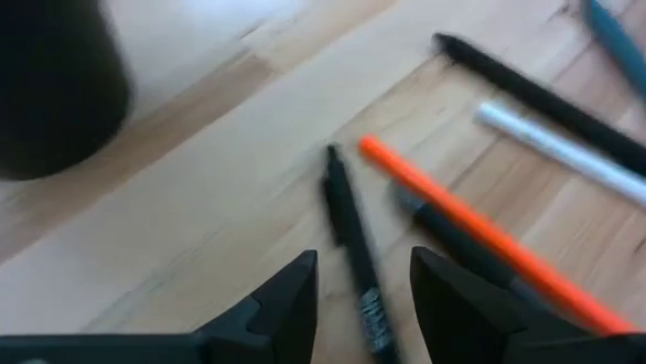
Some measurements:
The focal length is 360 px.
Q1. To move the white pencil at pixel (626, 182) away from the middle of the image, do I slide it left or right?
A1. Right

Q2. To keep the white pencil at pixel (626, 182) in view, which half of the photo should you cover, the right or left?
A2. Left

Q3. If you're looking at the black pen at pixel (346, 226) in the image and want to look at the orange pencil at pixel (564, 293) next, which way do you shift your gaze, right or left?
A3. Right

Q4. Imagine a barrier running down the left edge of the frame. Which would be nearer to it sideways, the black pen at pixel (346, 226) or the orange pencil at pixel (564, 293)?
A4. The black pen

